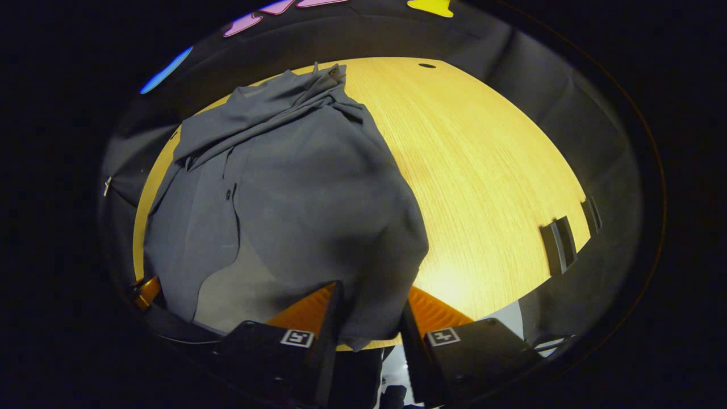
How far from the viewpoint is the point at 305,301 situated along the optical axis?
0.348 ft

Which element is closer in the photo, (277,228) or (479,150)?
(277,228)

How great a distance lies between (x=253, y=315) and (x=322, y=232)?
0.12 meters

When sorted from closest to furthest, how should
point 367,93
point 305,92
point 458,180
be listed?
point 458,180 < point 305,92 < point 367,93

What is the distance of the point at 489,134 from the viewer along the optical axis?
0.688ft

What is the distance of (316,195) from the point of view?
6.63 inches

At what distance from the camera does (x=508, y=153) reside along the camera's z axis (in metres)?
0.19

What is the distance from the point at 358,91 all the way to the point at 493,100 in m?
0.32

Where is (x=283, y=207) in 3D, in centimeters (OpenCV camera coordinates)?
(-8.0, -0.3, 16.6)

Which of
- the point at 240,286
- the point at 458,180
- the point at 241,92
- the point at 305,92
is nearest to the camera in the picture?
the point at 240,286

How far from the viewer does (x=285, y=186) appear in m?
0.18

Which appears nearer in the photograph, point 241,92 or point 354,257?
point 354,257

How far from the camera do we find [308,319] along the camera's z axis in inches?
3.34

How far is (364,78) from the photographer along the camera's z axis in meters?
0.30

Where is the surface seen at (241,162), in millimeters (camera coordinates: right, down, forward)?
(-171, -74, 203)

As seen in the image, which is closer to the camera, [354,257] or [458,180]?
[354,257]

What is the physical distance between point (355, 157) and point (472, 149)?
154mm

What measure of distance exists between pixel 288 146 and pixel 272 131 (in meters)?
0.06

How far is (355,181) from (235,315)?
204 millimetres

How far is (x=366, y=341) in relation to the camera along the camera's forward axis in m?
0.11

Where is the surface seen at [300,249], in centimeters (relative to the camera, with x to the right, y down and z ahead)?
(-5.6, 4.0, 14.9)

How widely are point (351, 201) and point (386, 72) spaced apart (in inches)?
15.95

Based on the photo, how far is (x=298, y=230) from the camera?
155 millimetres
